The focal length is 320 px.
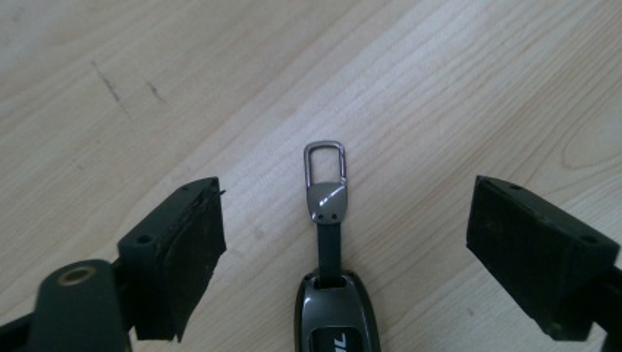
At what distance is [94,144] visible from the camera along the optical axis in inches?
7.27

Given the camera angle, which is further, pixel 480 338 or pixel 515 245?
pixel 480 338

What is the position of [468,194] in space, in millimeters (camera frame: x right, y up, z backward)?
(81, -9, -163)

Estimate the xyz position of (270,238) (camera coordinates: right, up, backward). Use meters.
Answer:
(-0.022, -0.034, -0.173)

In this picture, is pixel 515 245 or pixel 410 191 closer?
pixel 515 245

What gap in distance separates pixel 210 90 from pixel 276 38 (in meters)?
0.046

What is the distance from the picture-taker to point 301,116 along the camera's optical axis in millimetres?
173

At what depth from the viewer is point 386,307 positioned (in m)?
0.166

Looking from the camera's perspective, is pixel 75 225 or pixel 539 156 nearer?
pixel 539 156

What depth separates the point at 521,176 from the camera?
16.0 centimetres

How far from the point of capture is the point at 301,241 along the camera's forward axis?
17.1cm

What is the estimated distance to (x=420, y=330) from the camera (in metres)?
0.164

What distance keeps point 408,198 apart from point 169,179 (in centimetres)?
13.2

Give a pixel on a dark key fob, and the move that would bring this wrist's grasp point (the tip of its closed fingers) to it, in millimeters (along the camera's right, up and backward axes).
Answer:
[336,314], offset (3, -59, -38)

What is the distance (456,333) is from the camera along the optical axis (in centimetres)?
16.2

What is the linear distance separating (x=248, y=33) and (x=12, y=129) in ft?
0.507

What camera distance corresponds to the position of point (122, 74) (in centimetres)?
18.4

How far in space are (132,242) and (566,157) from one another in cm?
19.1
